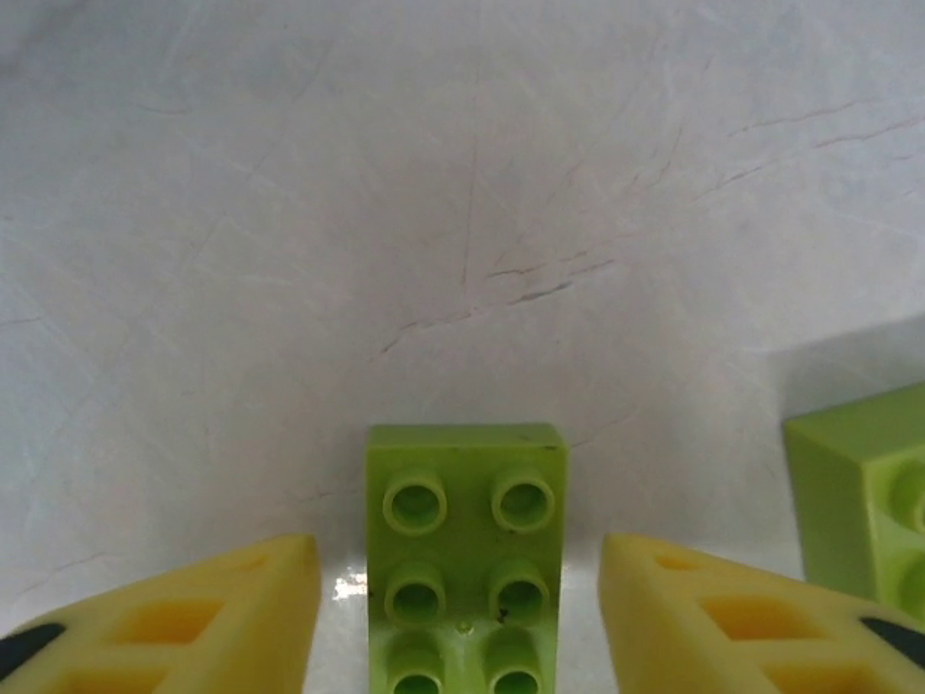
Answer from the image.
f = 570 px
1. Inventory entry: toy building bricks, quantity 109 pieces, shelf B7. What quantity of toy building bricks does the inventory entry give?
The entry gives a quantity of 109 pieces.
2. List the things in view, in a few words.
Two green toy bricks, two yellow gripper fingers, a scratched grey surface
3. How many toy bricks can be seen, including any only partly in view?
Two bricks
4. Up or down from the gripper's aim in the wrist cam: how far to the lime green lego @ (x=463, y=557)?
0.004m up
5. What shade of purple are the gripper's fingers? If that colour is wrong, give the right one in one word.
Yellow
